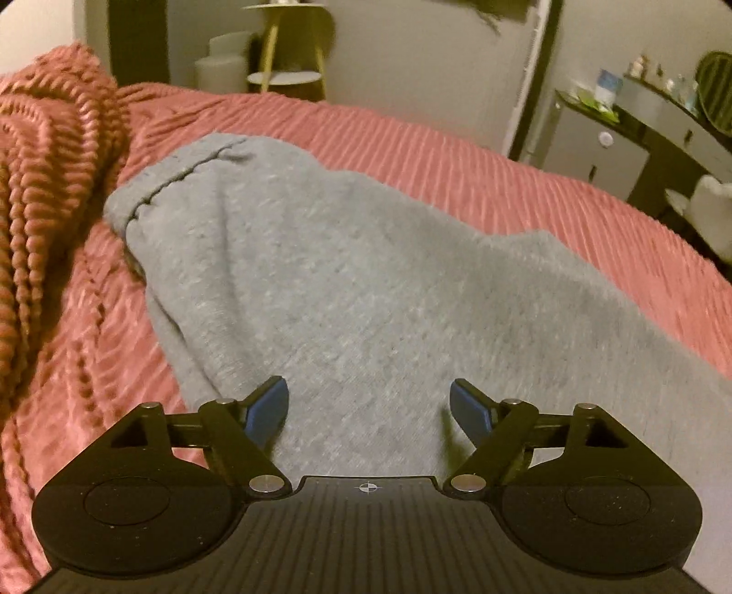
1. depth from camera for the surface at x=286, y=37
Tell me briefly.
The distance between the lens and the surface at x=286, y=37 is 154.2 centimetres.
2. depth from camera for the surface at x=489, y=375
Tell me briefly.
The distance between the lens and the surface at x=489, y=375 is 19.4 centimetres.
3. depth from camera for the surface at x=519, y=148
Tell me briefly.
The distance between the lens and the surface at x=519, y=148 is 137.7 centimetres.
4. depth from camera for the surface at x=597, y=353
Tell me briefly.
The distance between the lens and the surface at x=597, y=353 is 20.2 centimetres.
